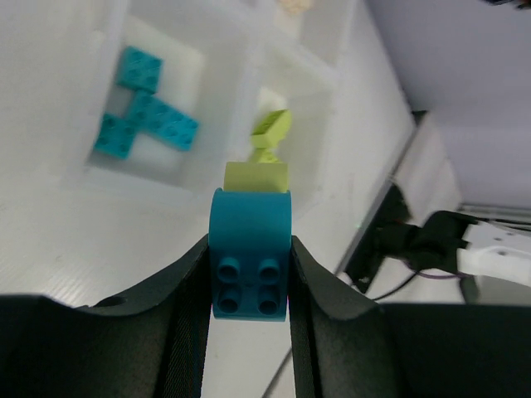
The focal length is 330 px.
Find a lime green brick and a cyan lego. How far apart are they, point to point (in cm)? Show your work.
Lime green brick: pixel (271, 130), depth ≈ 36.8 cm
Cyan lego: pixel (250, 231), depth ≈ 12.0 cm
Difference across the image ≈ 9.2 cm
Depth difference = 36.8 − 12.0 = 24.8 cm
Total distance = √(difference across the image² + depth difference²) = √(9.2² + 24.8²) = 26.5 cm
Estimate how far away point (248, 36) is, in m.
0.287
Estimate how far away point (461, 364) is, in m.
0.031
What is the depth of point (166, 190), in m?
0.290
